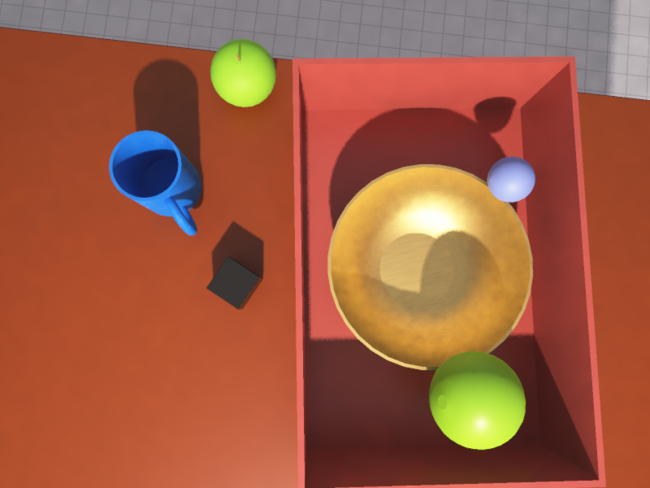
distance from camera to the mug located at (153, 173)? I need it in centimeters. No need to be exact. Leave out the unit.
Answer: 59
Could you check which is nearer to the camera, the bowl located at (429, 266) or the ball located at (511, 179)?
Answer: ball
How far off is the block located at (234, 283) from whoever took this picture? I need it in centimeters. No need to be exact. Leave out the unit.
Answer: 54
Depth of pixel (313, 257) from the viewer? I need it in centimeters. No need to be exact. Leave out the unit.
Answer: 58
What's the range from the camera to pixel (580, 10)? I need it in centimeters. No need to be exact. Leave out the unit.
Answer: 147
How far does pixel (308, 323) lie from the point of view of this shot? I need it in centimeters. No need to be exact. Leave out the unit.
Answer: 58
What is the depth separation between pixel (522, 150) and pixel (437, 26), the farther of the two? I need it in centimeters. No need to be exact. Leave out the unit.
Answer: 85
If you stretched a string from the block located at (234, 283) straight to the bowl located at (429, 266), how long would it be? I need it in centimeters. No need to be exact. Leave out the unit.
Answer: 21
